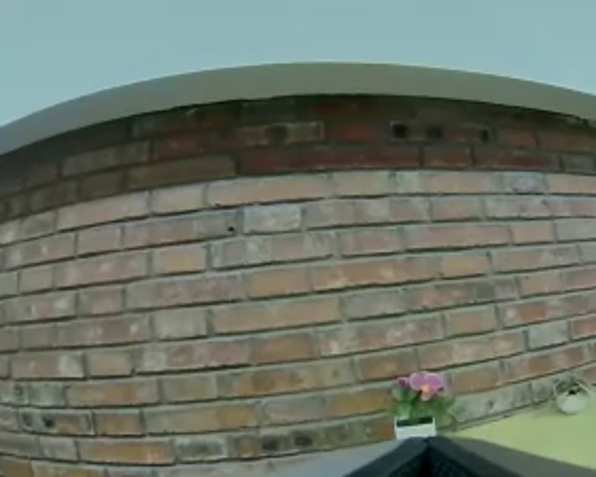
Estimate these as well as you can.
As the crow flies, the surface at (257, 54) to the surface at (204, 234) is 13 inches.
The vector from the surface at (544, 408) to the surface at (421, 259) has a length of 17 inches.
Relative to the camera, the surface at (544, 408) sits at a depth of 18 inches.
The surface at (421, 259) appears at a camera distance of 23 inches.
